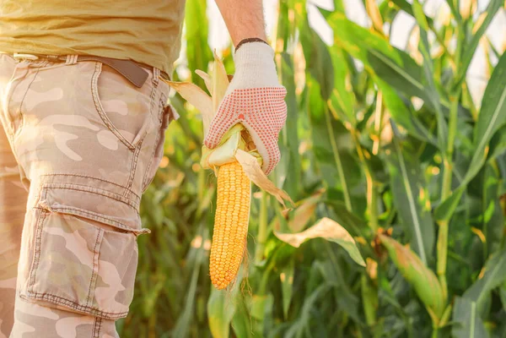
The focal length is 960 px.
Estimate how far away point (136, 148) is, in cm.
126.4
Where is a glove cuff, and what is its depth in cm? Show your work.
Location: (255, 67)
Edges: (245, 88), (264, 43)
Size in the image = √((264 - 245)² + (88 - 43)²) = 49 px
Actual size ≈ 6.5 cm
Depth = focal length · actual size / size in the image = 960 · 6.5 / 49 = 127.3 cm
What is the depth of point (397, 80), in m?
1.85
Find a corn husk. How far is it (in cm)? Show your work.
Location: (232, 137)
Edges: (196, 71), (284, 206)
Size in the image = √((284 - 196)² + (206 - 71)²) = 161 px
Actual size ≈ 22.2 cm
Depth = focal length · actual size / size in the image = 960 · 22.2 / 161 = 132.4 cm
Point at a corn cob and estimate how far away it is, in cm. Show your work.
Location: (229, 224)
Edges: (223, 288), (236, 161)
Size in the image = √((236 - 223)² + (288 - 161)²) = 128 px
Actual size ≈ 16.9 cm
Depth = focal length · actual size / size in the image = 960 · 16.9 / 128 = 126.7 cm
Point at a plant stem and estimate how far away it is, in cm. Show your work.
Location: (447, 171)
Edges: (444, 296), (457, 27)
Size in the image = √((457 - 444)² + (296 - 27)²) = 269 px
Actual size ≈ 52.0 cm
Depth = focal length · actual size / size in the image = 960 · 52.0 / 269 = 185.6 cm
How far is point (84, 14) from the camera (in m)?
1.27
